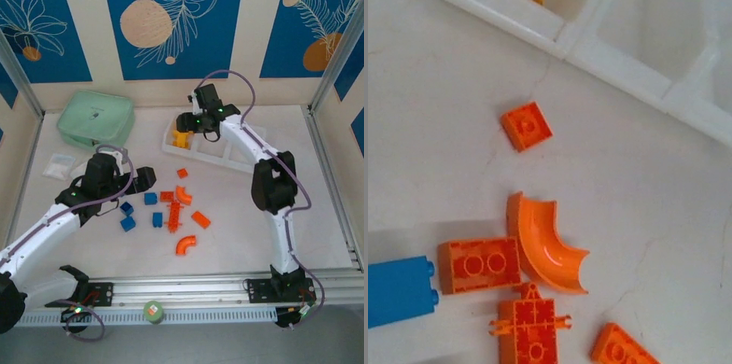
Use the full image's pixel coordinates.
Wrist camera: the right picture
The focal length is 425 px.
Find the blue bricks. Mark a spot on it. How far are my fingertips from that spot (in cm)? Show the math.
Where the fingertips would meet: pixel (537, 322), depth: about 9.4 cm
Blue bricks: pixel (392, 292), depth: about 22.1 cm
Ahead = object depth - fingertip depth = 22.1 - 9.4 = 12.7 cm
Right of the fingertips: about -7.4 cm
Down from the fingertips: about 3.2 cm
Total distance = sqrt(ahead^2 + right^2 + down^2) = sqrt(12.7^2 + (-7.4)^2 + 3.2^2) = 15.0 cm
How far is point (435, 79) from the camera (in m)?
0.308
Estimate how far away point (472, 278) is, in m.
0.264
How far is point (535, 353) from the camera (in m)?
0.264
